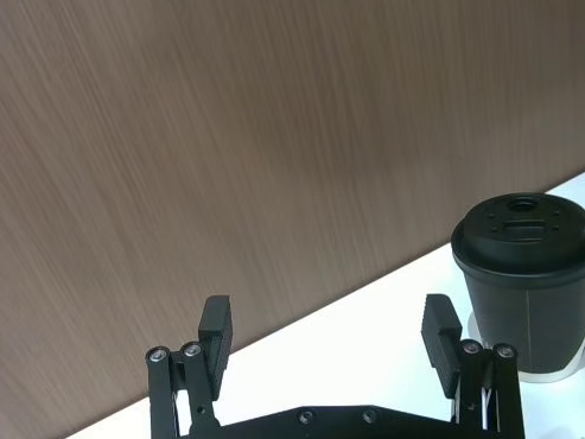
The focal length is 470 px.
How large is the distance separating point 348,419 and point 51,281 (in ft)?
0.952

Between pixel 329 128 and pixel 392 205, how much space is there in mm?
104

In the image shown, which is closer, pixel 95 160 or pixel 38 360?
pixel 95 160

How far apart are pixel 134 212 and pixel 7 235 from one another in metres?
0.083

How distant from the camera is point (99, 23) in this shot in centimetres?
30.5

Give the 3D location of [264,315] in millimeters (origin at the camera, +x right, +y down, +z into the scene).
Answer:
(-25, 86, 424)

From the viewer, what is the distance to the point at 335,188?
41.4 cm

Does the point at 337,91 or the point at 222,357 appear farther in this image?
the point at 337,91

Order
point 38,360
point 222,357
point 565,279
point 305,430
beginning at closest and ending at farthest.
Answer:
point 305,430 → point 222,357 → point 565,279 → point 38,360

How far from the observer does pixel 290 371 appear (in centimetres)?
38.0

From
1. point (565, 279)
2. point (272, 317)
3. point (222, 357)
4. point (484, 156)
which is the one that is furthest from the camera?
point (484, 156)

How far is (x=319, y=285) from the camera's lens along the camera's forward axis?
17.29 inches

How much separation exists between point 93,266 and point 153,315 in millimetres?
64

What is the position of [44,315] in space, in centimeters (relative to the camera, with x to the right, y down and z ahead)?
(-18.2, 7.0, 34.8)

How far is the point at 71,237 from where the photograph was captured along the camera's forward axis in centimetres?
33.9

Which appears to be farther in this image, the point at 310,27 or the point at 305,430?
the point at 310,27

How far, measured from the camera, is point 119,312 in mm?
370

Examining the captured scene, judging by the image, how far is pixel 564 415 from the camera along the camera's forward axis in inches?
10.83

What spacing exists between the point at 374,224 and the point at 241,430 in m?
0.338

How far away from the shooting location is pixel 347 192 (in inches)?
16.58

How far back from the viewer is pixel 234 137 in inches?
14.33

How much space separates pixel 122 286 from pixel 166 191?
0.082m

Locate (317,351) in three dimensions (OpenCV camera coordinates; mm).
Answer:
(21, 111, 393)
